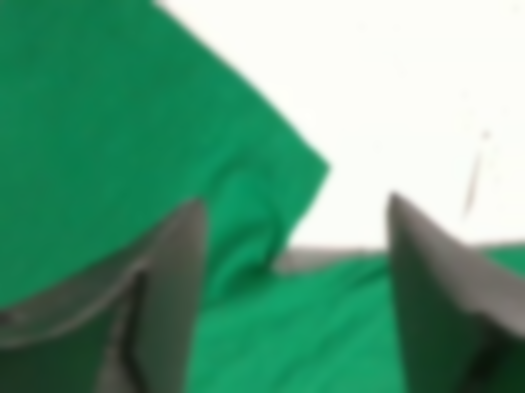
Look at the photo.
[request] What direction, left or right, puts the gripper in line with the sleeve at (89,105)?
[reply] left
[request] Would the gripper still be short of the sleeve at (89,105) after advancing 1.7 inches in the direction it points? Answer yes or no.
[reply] yes
